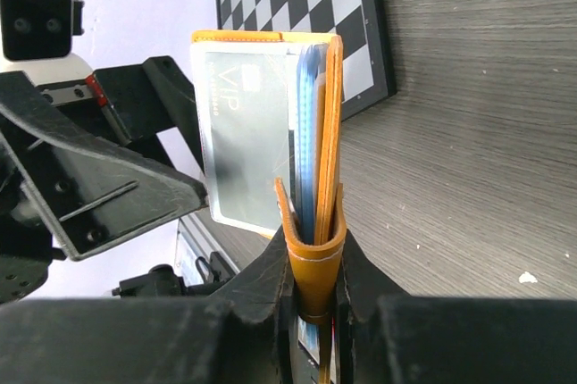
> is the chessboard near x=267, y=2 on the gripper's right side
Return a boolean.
False
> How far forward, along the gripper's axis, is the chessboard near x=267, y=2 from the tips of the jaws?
Only counting the approach direction, the chessboard near x=267, y=2 is forward of the fingertip plane by 37 centimetres.
